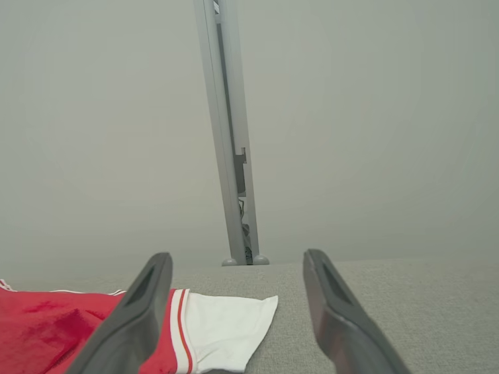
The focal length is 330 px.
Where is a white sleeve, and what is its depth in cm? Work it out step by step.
Pixel: (229, 320)
Opposite edges: (185, 333), (264, 337)
Size in the image = √((264 − 185)² + (337 − 333)²) = 79 px
Actual size ≈ 7.8 cm
Distance from the camera = focal length × actual size ÷ size in the image = 330 × 7.8 ÷ 79 = 32.6 cm
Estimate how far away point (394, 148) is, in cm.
64.0
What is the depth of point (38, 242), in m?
0.82
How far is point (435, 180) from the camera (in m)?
0.65
